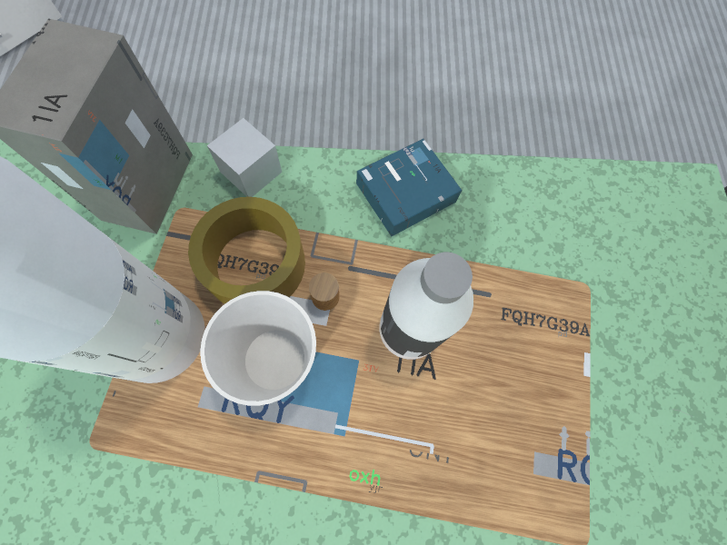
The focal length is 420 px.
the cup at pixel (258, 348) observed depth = 393 millimetres
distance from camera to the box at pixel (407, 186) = 432 millimetres
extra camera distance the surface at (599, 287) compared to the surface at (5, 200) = 259 millimetres
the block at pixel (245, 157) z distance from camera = 412 millimetres
